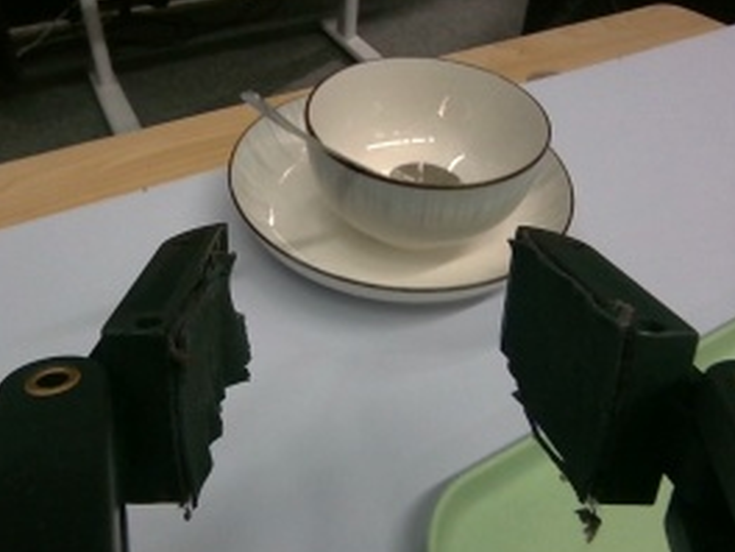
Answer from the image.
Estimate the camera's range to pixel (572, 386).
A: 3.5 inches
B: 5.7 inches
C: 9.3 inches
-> A
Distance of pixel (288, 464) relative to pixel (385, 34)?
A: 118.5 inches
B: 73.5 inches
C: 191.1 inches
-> B
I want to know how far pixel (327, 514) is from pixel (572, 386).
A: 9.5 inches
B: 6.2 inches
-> B
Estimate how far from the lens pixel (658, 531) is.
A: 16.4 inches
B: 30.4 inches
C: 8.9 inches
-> C
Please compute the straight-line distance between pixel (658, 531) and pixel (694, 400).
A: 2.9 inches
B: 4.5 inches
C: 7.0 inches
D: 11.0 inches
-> C
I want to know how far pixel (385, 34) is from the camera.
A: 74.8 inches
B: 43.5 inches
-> A
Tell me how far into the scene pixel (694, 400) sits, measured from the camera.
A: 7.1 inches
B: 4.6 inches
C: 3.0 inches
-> C
